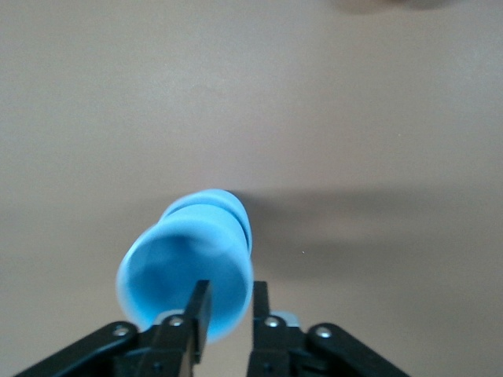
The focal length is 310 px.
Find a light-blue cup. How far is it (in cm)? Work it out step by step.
Location: (200, 241)
Endpoints: (129, 250), (251, 272)
Span in the image = sqrt((251 - 129)^2 + (272 - 250)^2) = 124 px
Actual span: about 9.6 cm
Distance = focal length * actual span / span in the image = 310 * 9.6 / 124 = 24.0 cm
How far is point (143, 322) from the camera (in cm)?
18.7
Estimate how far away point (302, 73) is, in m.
0.320
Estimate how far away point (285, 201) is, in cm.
34.3
